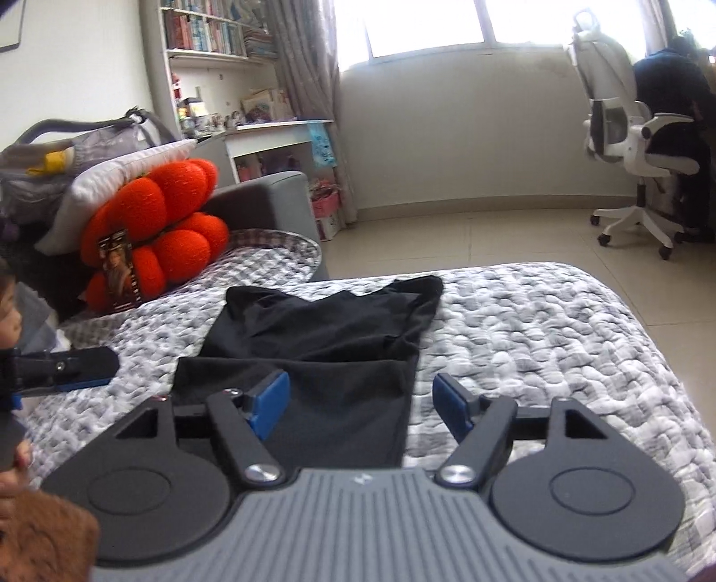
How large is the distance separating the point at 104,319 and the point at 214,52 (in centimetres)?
160.9

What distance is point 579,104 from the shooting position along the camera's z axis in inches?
57.22

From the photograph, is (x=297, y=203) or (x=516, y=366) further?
(x=297, y=203)

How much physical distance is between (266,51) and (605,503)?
233.9 cm

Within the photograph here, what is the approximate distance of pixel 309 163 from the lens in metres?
1.898

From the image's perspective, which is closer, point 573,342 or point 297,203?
point 573,342

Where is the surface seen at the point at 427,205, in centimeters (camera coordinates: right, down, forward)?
(43.1, -59.9, 208.5)

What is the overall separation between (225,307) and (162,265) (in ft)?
1.031

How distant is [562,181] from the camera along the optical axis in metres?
1.723

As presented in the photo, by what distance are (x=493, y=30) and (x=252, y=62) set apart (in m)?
1.521

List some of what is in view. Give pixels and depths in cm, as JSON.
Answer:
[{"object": "grey-and-white mottled quilt", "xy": [537, 331], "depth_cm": 24.3}, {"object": "orange cushion", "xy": [156, 224], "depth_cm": 56.0}, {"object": "black garment", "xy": [322, 340], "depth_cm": 27.8}]

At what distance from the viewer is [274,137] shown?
4.641 feet

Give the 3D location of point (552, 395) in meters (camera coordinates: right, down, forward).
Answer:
(0.124, 0.064, 0.183)

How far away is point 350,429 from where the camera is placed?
0.636 feet

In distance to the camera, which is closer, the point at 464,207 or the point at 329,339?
the point at 329,339

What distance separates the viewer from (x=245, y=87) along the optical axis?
1757 mm

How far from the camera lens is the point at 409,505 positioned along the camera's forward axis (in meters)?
0.046

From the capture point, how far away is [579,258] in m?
1.203
